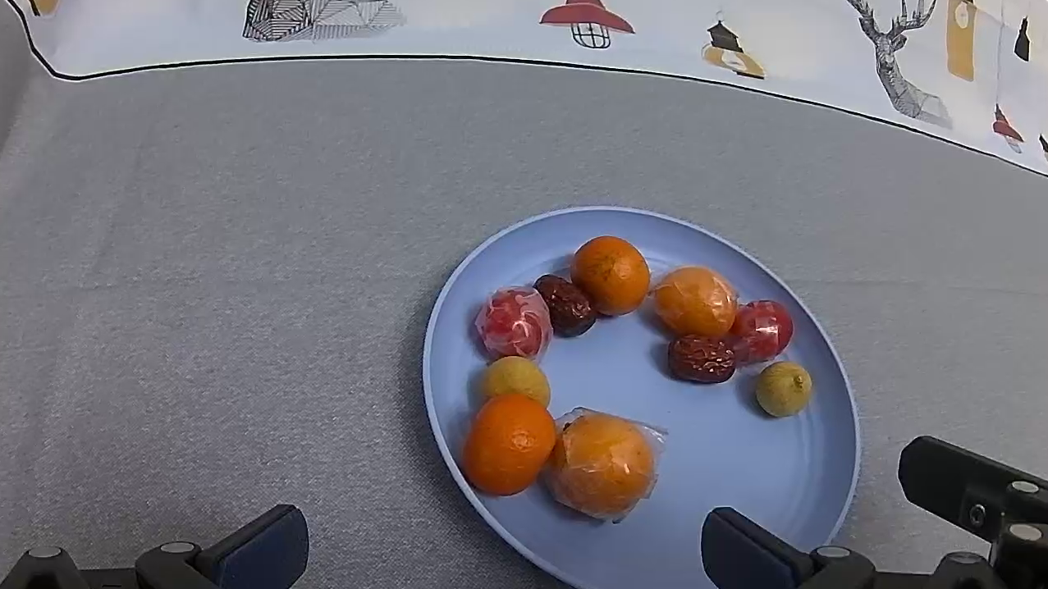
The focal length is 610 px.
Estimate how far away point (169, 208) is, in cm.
29.5
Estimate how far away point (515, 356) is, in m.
0.261
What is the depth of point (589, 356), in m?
0.285
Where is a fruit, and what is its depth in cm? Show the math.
Location: (601, 285)
Edge pixels: (585, 242), (637, 308)
Span in pixels = √((637 - 585)² + (308 - 242)²) = 84 px
True span ≈ 3.9 cm
Distance = focal length · true span / span in pixels = 610 · 3.9 / 84 = 28.3 cm
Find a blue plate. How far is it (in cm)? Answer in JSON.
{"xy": [773, 476], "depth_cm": 26.2}
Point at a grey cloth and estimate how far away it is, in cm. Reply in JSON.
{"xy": [199, 309], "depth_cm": 26.6}
